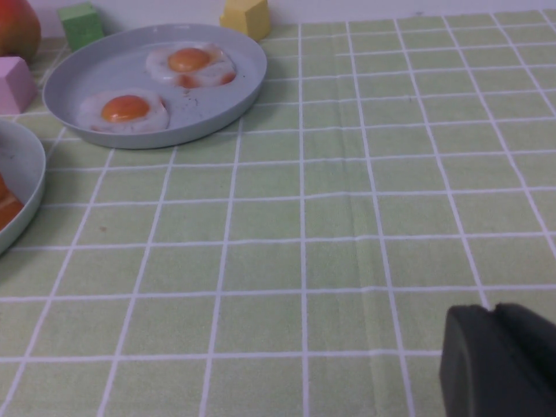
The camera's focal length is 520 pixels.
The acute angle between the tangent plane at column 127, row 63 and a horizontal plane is 3°.
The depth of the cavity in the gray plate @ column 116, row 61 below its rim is 1.6 cm.
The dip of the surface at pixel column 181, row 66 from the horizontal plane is 8°.
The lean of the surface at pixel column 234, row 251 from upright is 90°.
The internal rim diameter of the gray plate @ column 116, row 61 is 17.9 cm.
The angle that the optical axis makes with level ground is 43°.
